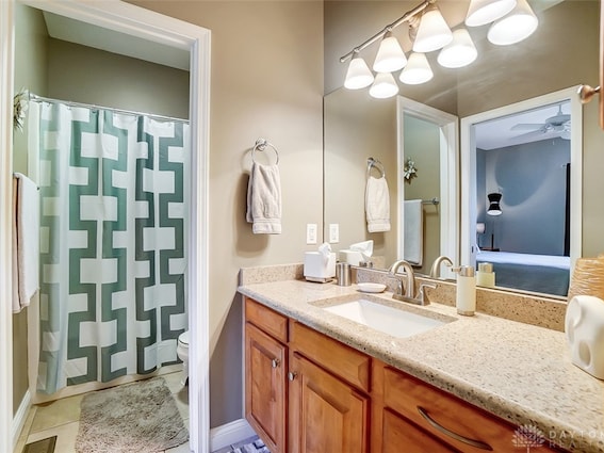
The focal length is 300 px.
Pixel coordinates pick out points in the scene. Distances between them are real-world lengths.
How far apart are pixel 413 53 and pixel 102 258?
2349mm

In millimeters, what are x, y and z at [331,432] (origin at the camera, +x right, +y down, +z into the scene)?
(97, 688, 994)

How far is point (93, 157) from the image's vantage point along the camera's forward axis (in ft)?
6.81

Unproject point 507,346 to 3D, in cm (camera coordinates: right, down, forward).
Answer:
(55, 32, 82)

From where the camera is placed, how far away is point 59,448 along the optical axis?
4.92ft

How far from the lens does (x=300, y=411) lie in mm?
1150

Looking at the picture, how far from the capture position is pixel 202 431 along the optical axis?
148 centimetres

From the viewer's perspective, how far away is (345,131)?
1849mm

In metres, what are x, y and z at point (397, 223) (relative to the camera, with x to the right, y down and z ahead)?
(0.50, -0.02, 1.58)

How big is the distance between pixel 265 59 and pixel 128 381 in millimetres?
2459

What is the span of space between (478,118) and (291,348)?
1181 mm

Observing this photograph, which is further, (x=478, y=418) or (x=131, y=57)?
(x=131, y=57)

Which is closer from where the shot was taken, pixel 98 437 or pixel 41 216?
pixel 98 437

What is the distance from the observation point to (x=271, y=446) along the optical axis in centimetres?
131

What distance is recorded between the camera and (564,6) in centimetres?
99

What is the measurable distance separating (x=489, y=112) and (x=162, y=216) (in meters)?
2.22

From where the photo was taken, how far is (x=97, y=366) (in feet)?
6.79

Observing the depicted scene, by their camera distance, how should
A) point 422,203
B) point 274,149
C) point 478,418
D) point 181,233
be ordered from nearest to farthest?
point 478,418, point 422,203, point 274,149, point 181,233

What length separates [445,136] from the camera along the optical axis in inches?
51.7

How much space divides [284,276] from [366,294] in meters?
0.51

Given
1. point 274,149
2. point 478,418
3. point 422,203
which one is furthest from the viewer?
point 274,149

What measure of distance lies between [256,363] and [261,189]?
35.2 inches

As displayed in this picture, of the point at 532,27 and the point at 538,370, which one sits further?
the point at 532,27
